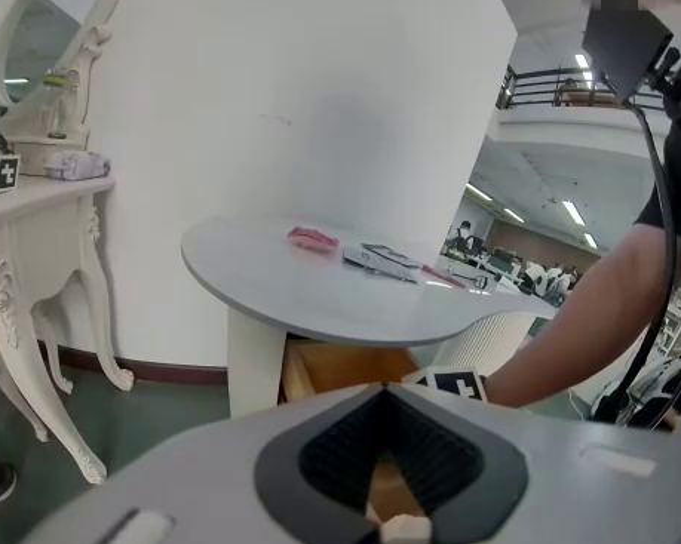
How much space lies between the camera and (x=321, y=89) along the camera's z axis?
22.90 inches

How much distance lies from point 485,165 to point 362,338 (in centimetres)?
494.8

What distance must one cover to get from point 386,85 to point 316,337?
82.1cm

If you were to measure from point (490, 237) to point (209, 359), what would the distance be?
21.040 ft

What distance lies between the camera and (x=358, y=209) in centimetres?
77.5

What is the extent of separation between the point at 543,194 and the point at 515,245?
208.1 centimetres

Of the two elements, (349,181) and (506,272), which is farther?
(506,272)

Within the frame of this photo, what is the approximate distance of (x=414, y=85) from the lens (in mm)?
637

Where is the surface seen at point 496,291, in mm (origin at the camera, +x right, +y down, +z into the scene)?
(464, 57, 569)

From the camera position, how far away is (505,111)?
6.853 ft

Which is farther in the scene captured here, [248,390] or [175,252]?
[175,252]

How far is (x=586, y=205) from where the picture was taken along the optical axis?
2.58 m

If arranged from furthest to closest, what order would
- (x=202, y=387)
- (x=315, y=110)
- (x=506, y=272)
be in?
(x=506, y=272), (x=202, y=387), (x=315, y=110)

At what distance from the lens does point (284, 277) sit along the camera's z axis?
26.9cm

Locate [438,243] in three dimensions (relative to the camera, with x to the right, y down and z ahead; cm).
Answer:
(44.2, -13.3, 95.2)

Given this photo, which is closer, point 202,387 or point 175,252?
point 175,252

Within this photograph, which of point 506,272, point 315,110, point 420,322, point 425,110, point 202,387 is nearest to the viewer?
point 420,322

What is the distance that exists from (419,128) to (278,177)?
0.53m

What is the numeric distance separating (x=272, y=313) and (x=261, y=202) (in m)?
0.56

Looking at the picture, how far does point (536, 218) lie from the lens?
13.023 feet

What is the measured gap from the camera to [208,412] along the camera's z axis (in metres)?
0.78

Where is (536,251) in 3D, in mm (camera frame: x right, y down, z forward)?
(4936, -584, 4376)

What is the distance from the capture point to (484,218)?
4.91m
